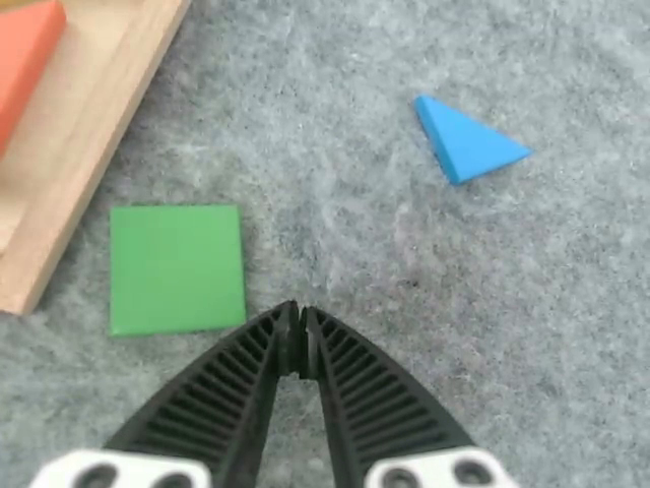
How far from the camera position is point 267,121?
160 mm

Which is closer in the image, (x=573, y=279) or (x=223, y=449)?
(x=223, y=449)

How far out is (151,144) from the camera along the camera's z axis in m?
0.148

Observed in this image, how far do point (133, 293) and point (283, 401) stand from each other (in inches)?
2.18

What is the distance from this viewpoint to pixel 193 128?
15.3 cm

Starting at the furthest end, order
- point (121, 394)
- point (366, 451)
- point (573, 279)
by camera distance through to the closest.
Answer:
point (573, 279)
point (121, 394)
point (366, 451)

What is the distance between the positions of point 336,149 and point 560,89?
0.349ft

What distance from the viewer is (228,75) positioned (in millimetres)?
159

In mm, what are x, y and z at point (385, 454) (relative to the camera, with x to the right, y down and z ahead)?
(11, 37, 79)

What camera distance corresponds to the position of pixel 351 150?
0.166 metres

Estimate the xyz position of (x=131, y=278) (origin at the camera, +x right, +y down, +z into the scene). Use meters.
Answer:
(-0.053, 0.011, 0.129)

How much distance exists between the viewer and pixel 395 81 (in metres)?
0.176

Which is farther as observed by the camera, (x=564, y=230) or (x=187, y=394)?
(x=564, y=230)

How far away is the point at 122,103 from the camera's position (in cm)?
13.7

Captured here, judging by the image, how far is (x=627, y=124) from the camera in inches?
8.01

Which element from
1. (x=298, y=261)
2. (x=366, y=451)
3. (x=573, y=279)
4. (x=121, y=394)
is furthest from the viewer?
(x=573, y=279)

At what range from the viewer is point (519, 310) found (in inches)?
6.74

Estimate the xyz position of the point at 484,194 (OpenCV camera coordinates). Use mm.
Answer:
(63, -17, 177)

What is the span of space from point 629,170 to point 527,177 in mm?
53

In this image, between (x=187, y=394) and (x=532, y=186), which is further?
(x=532, y=186)

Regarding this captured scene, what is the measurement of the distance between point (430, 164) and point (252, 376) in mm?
108

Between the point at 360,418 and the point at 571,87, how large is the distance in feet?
0.586

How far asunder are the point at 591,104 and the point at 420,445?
0.182m
